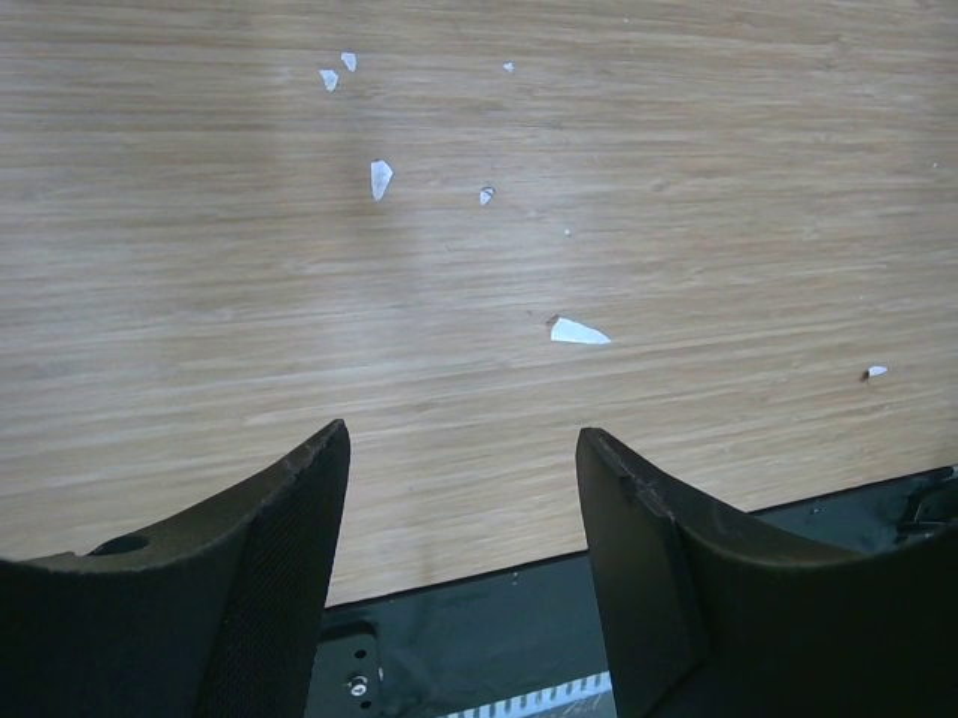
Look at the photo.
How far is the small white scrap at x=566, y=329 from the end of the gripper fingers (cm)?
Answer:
~16.1 cm
